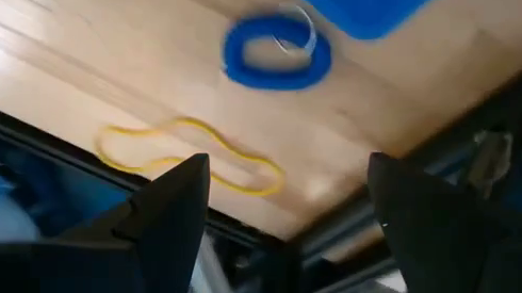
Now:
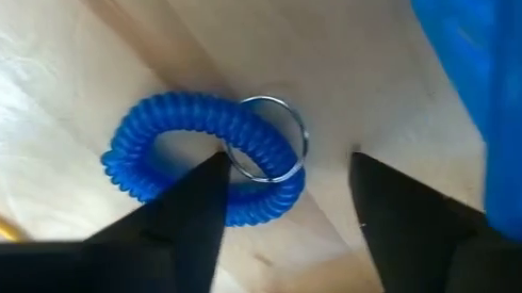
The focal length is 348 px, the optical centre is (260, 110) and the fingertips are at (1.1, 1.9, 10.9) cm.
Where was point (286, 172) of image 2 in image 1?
[307, 40]
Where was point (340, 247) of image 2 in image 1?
[390, 90]
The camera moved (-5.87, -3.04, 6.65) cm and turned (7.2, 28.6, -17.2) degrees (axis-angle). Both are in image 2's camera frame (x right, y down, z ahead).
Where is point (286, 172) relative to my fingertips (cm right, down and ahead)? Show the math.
Same point in image 1: (307, 40)
Lens distortion: small
Without the rotation = (307, 40) rotated by (-7.2, -28.6, 17.2) degrees = (144, 73)
Parallax in x = 144 - 286 = -142 px
Pixels from centre = 144 - 260 = -116 px
Depth = (focal length × move right - pixels from centre × move ahead) / parallax = (348 × (-5.87) - (-116) × 6.65) / (-142) = (-2042.76 - (-771.4)) / (-142) = -1271.36 / (-142) = 9.0 cm
Right of the camera = (x - centre x) × depth / focal length = (286 - 260) × 9.0 / 348 = 0.7 cm
Down from the camera = (y - centre y) × depth / focal length = (172 - 110) × 9.0 / 348 = 1.6 cm
Offset = (right, down, depth) - fingertips = (0.7, 1.6, 9.0) - (1.1, 1.9, 10.9) = (-0.4, -0.3, -1.9) cm
If I closed now, would that point be between the fingertips? yes
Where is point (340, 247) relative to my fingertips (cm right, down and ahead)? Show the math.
Same point in image 1: (390, 90)
Lens distortion: small
Without the rotation = (390, 90) rotated by (-7.2, -28.6, 17.2) degrees = (206, 146)
Parallax in x = 206 - 340 = -134 px
Pixels from centre = 206 - 260 = -54 px
Depth = (focal length × move right - pixels from centre × move ahead) / parallax = (348 × (-5.87) - (-54) × 6.65) / (-134) = (-2042.76 - (-359.1)) / (-134) = -1683.66 / (-134) = 12.6 cm
Right of the camera = (x - centre x) × depth / focal length = (340 - 260) × 12.6 / 348 = 2.9 cm
Down from the camera = (y - centre y) × depth / focal length = (247 - 110) × 12.6 / 348 = 5.0 cm
Offset = (right, down, depth) - fingertips = (2.9, 5.0, 12.6) - (1.1, 1.9, 10.9) = (1.8, 3.1, 1.7) cm
If I closed now, would that point be between the fingertips? no
